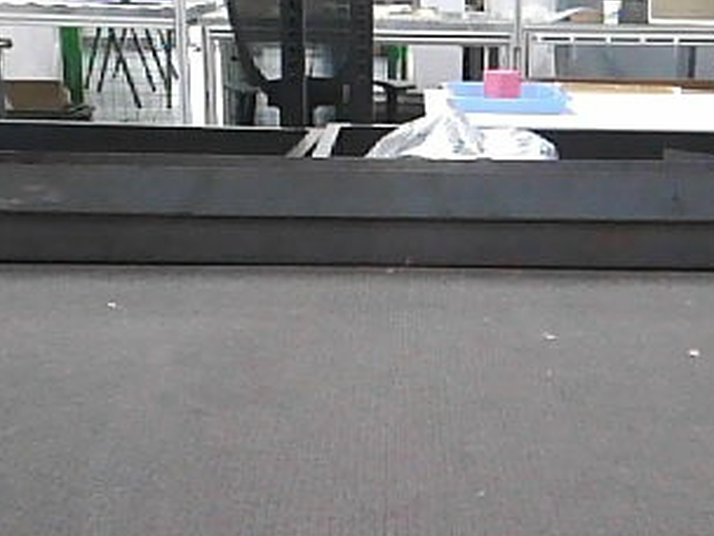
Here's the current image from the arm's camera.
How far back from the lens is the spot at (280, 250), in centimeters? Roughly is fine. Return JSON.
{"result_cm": 90}
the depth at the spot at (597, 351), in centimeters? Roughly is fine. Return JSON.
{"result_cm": 70}
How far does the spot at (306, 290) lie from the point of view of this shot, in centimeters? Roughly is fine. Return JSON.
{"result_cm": 84}
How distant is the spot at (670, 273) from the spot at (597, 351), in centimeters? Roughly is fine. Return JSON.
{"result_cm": 20}
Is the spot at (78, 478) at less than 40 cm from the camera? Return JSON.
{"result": false}
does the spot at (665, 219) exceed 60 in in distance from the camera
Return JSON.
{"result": false}
